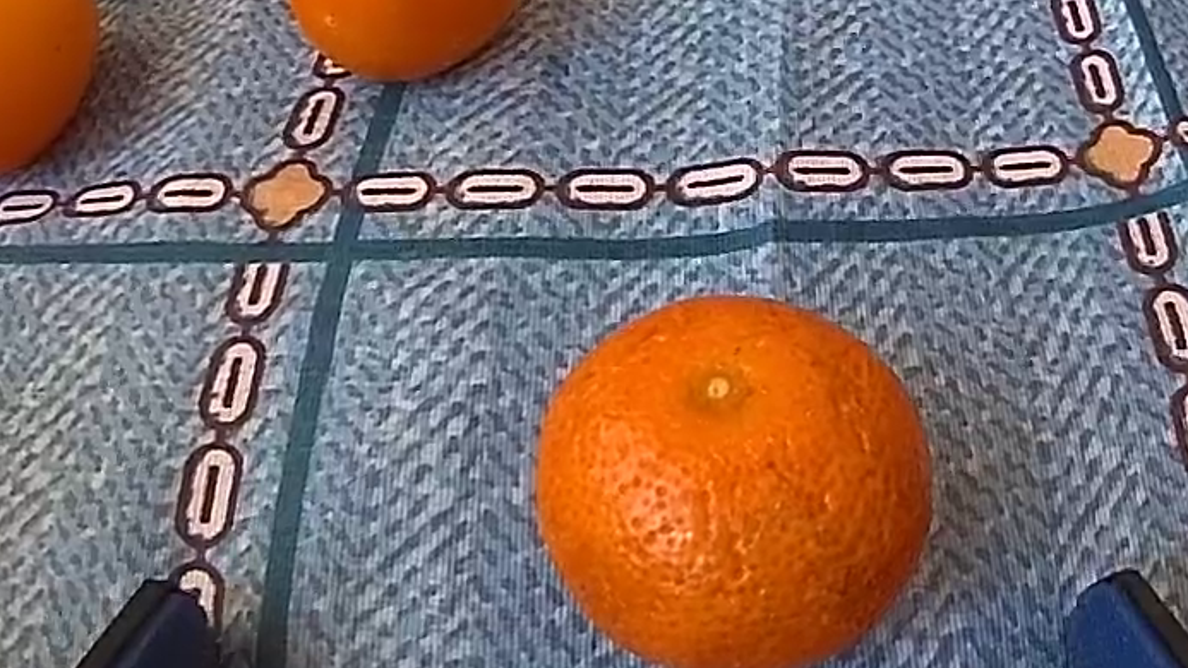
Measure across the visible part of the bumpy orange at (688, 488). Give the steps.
Real span ~ 3.8 cm
Opposite edges: (534, 488), (933, 488)
Span in the image = 933 - 534 = 399 px
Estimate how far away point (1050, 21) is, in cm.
16.8
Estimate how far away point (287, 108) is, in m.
0.161
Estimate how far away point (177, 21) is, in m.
0.176
